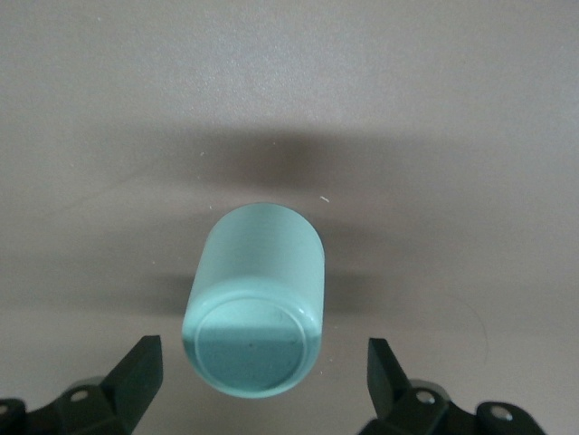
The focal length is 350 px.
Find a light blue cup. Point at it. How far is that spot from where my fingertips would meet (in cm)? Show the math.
Where the fingertips would meet: pixel (268, 346), depth ~ 16.4 cm
Light blue cup: pixel (251, 323), depth ~ 13.3 cm
Forward = object depth - fingertip depth = 13.3 - 16.4 = -3.1 cm
Right of the fingertips ~ -0.4 cm
Down from the fingertips ~ -2.0 cm
Total distance = sqrt(forward**2 + right**2 + down**2) = sqrt((-3.1)**2 + (-0.4)**2 + (-2.0)**2) = 3.7 cm
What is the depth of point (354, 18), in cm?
17.7
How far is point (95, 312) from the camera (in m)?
0.221
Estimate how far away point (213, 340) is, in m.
0.135
